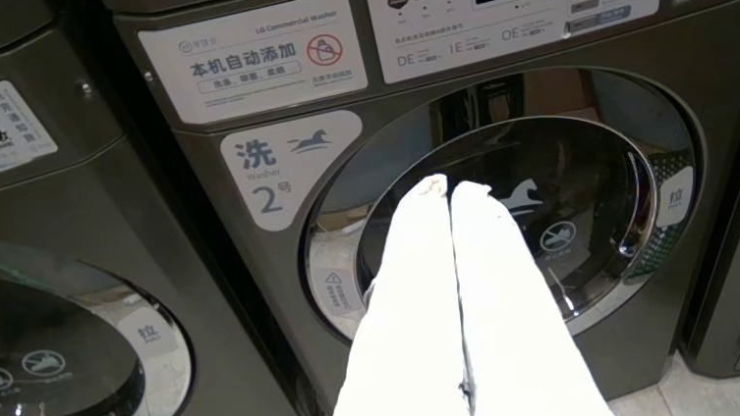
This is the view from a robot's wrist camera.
> Need depth of the surface at (x=51, y=94) from the camera. Round it. Write numbers in words.
Sixty-two centimetres.
> Is the surface at (x=176, y=294) farther from the camera than the surface at (x=657, y=310), or is it the other way around?
The surface at (x=657, y=310).
> how far the surface at (x=483, y=125) from the surface at (x=357, y=14)
Round it. Write numbers in words.
Twenty centimetres.
> farther from camera: the surface at (x=357, y=14) than the surface at (x=718, y=95)?
No.
